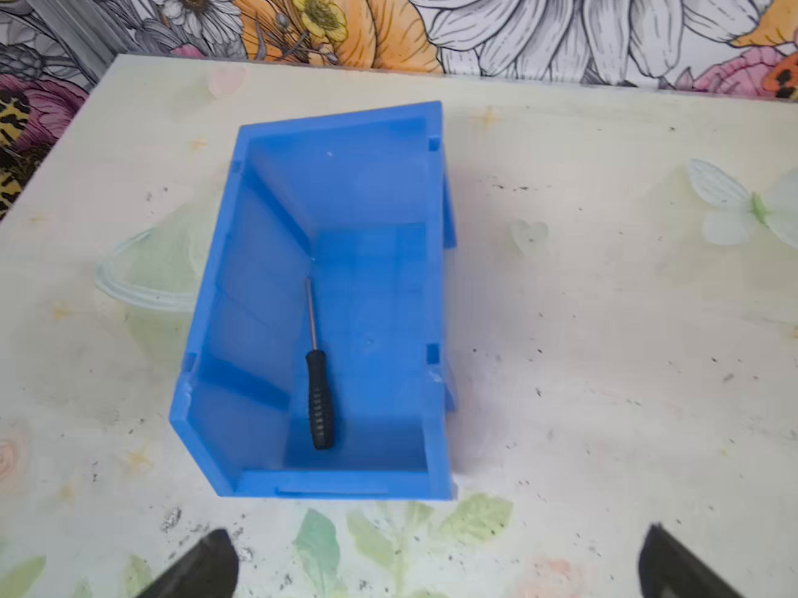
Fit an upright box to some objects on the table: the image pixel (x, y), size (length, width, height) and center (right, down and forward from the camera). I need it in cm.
- blue plastic bin: [358, 204], [23.0, 15.2, 11.2], [-3.3, 0.8, 30.0] cm

